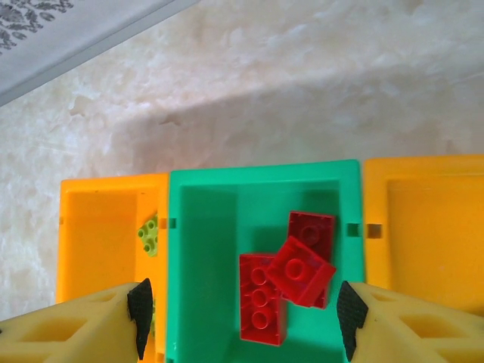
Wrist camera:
Operator: Can you tell how far the studs-up red lego near <262, 305> is from the camera? Use metres. Just the number.
Robot: 0.22
Operator: Can you tell how far the green plastic bin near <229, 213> is from the camera? Use metres. Just the number.
Robot: 0.25
Operator: Before grasping the green plastic bin, should you move the gripper right?
Robot: No.
Operator: Tell me the horizontal and vertical moves to align the end effector with the studs-up red lego near <262, 305>. Use metres.
Robot: right: 0.02, down: 0.10
